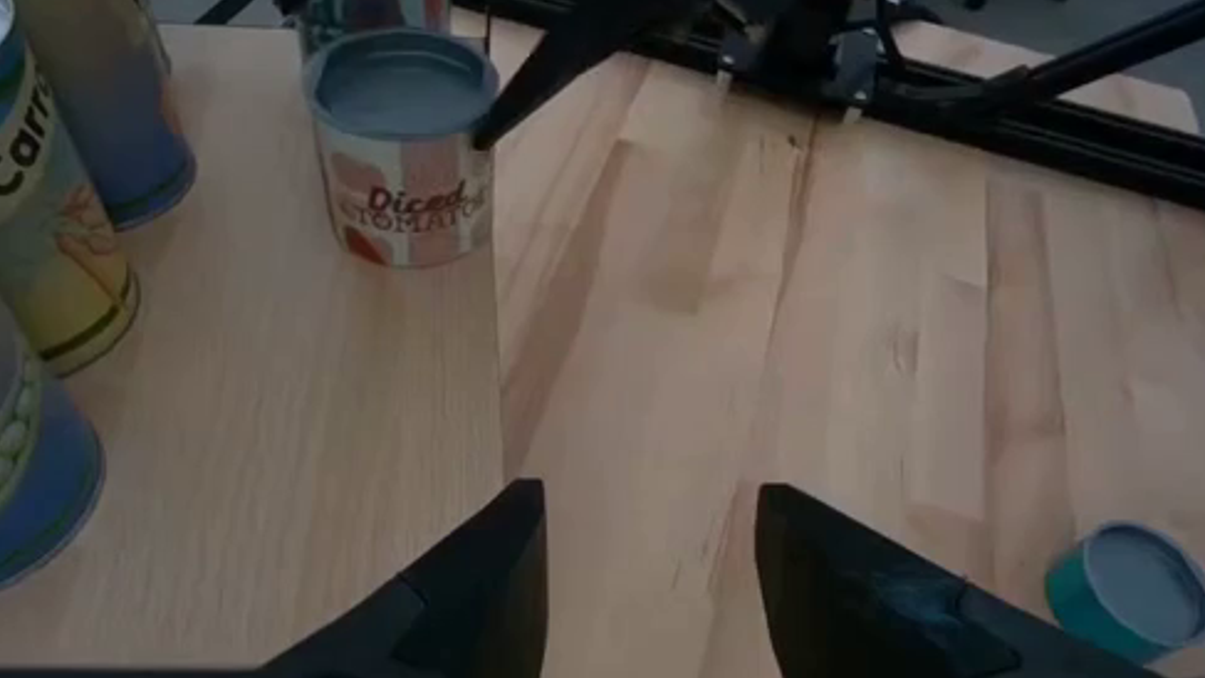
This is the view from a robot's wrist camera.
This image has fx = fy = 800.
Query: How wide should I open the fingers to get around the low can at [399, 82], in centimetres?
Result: 5.0 cm.
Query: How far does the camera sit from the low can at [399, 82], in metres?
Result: 0.274 m.
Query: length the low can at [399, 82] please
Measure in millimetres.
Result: 83 mm.
